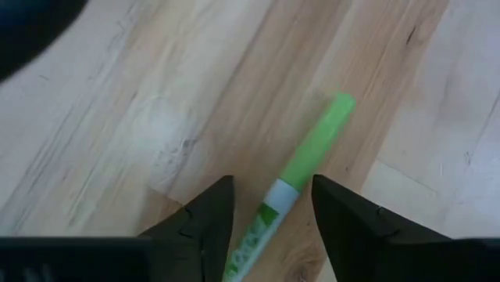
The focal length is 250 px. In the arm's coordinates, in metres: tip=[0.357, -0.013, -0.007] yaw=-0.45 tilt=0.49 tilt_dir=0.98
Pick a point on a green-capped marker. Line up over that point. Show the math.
Green-capped marker: pixel (308, 160)
Going straight down, the gripper lands at: (275, 187)
Offset right in the image ≈ 0.013 m
Offset up in the image ≈ 0.012 m
Image right, in the arm's axes = (cos(yaw), sin(yaw)) = (cos(-0.45), sin(-0.45)) = (0.900, -0.435)
Image up, in the arm's axes = (-sin(yaw), cos(yaw)) = (0.435, 0.900)
Move = offset right × image right + offset up × image up = 0.013 × (0.900, -0.435) + 0.012 × (0.435, 0.900) = (0.017, 0.005) m
Target = tip + move = (0.357, -0.013) + (0.017, 0.005) = (0.374, -0.008) m
Length of the move = √(0.017² + 0.005²) = 0.018 m
Lined up before the move (within 0.02 m)? 0.018 < 0.02, so yes
